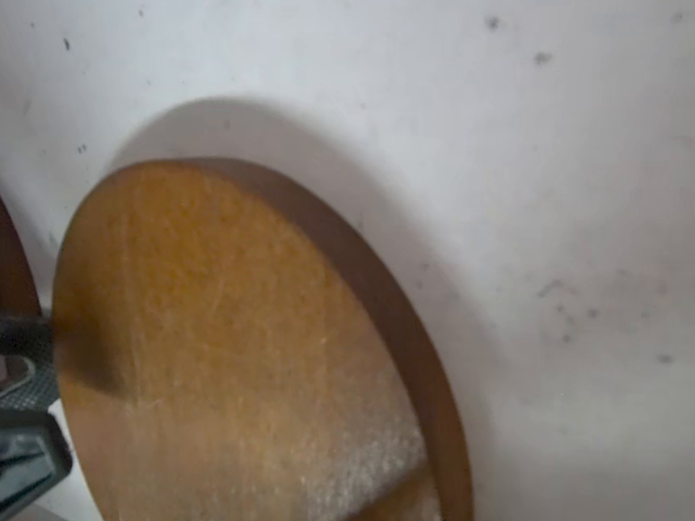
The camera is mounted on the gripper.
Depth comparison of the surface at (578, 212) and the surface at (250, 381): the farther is the surface at (250, 381).
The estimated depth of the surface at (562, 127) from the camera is 0.067 m.
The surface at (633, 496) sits 0.069 m from the camera.
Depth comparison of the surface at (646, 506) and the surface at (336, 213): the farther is the surface at (336, 213).
